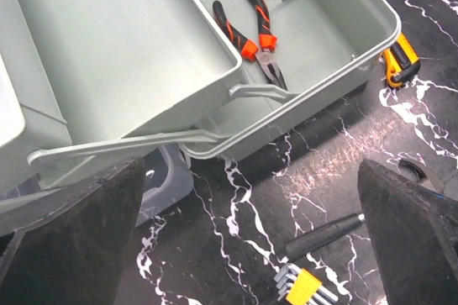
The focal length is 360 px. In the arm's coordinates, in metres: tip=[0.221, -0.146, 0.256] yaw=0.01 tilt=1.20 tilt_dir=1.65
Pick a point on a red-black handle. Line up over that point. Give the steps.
Red-black handle: at (268, 39)
Going straight down, the gripper lands at: (295, 212)
Offset right in the picture: about -0.024 m
Offset up in the picture: about 0.194 m
Picture right, in the arm's axes = (cos(yaw), sin(yaw)) = (cos(0.01), sin(0.01)) = (1.000, 0.010)
Picture up, in the arm's axes = (-sin(yaw), cos(yaw)) = (-0.010, 1.000)
Move = offset right * picture right + offset up * picture up = -0.024 * (1.000, 0.010) + 0.194 * (-0.010, 1.000) = (-0.026, 0.194) m
New position = tip + move = (0.221, -0.146) + (-0.026, 0.194) = (0.195, 0.048) m
Distance to move = sqrt((-0.026)^2 + 0.194^2) = 0.196 m
Lined up before the move (within 0.02 m)? 0.196 >= 0.02, so no
